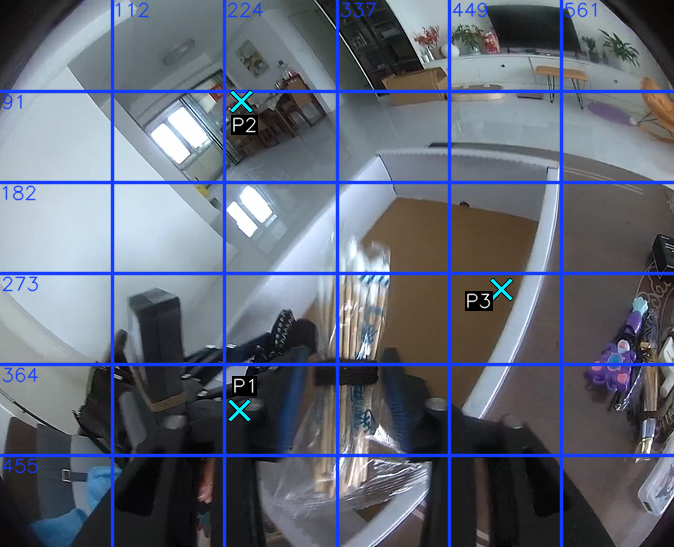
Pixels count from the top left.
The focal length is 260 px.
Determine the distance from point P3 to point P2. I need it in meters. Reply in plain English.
Measured in 3D, the distance from point P3 to point P2 is 5.19 m.
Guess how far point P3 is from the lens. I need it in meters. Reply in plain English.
From the viewpoint of this photo, point P3 is 0.27 m away.
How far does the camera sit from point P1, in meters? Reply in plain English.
In this image, the depth of point P1 is roughly 0.07 m.
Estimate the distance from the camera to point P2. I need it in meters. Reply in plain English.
By my estimate, point P2 is 3.59 m from the camera.
